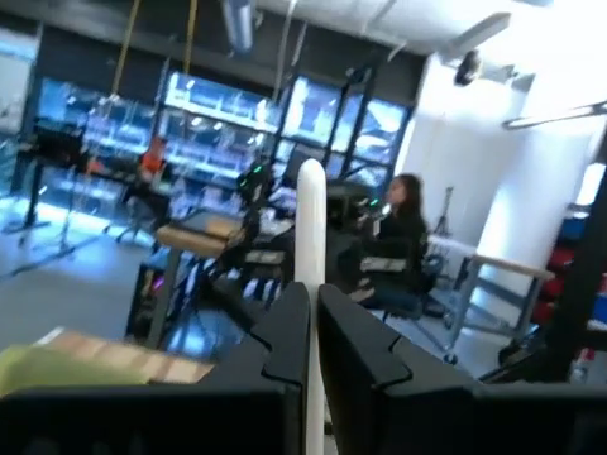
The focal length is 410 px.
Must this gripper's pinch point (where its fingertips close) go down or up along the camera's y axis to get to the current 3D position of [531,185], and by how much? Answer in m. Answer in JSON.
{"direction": "up", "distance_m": 0.415}

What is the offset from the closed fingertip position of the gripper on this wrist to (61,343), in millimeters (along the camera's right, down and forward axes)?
(-404, 172, 536)

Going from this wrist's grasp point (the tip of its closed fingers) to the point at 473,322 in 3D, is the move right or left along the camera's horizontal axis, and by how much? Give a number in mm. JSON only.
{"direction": "right", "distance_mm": 1479}

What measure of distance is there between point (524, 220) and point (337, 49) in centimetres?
266.5

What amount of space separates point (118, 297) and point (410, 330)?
8.325 feet

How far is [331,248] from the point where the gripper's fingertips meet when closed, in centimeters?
31.6

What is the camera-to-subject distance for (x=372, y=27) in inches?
173.87

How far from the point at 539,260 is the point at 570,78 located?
173.3 centimetres

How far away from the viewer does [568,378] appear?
57.9 centimetres

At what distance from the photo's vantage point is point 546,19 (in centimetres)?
365.5

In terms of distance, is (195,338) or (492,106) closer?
(195,338)

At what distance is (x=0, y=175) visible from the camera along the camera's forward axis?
4.123 meters

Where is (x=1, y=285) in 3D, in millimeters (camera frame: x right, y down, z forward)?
(-2012, 384, 2570)

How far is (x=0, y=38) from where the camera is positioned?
4.097 metres

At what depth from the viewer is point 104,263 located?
353.2cm

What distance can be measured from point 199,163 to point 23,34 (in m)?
2.292

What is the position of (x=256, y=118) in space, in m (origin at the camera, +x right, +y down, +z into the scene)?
(-0.541, -1.229, 4.594)

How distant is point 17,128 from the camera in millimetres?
4138

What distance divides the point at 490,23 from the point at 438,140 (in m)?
1.214

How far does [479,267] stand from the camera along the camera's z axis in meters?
3.552

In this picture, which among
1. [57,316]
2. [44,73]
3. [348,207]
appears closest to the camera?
[348,207]

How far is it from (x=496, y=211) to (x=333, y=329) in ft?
14.982

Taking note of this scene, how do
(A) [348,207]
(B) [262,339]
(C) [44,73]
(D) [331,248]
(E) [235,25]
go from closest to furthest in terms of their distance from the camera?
(B) [262,339] → (D) [331,248] → (A) [348,207] → (E) [235,25] → (C) [44,73]

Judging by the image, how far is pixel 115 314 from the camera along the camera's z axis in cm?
265.9

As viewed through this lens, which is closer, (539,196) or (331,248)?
(331,248)

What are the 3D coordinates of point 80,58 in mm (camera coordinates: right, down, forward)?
(-2412, -1825, 4249)

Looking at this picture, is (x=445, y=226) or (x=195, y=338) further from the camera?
(x=445, y=226)
